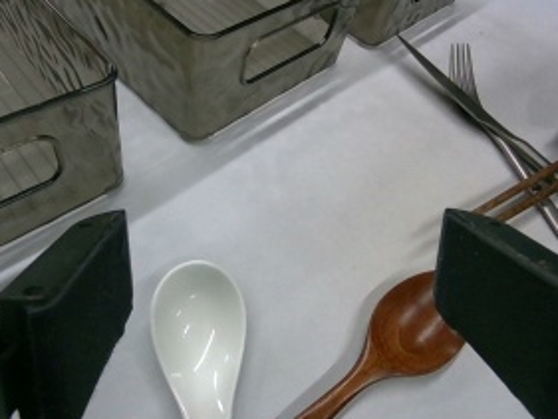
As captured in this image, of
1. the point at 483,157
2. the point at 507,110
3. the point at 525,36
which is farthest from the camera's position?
the point at 525,36

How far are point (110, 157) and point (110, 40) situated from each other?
9.5 cm

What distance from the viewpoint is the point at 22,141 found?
0.536ft

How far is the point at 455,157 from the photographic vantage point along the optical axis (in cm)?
30.7

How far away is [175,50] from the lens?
0.22m

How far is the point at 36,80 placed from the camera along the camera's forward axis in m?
0.26

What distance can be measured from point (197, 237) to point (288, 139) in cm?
9.5

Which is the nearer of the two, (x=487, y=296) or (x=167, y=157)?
(x=487, y=296)

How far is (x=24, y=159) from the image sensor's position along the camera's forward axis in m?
0.23

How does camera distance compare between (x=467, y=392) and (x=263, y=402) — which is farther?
(x=467, y=392)

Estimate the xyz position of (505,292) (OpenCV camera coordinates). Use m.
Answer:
(0.040, 0.015, 0.080)

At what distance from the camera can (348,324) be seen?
22.0 centimetres

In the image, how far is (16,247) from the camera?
0.20 m

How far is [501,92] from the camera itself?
1.191 ft

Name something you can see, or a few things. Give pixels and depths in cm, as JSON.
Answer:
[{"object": "white spoon", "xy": [199, 338], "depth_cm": 19.8}, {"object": "wooden spoon", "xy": [394, 342], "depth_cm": 20.6}]

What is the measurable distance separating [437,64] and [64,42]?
0.954 feet

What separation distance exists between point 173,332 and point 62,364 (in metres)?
0.13

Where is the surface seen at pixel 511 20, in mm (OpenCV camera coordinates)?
(228, -186, 436)
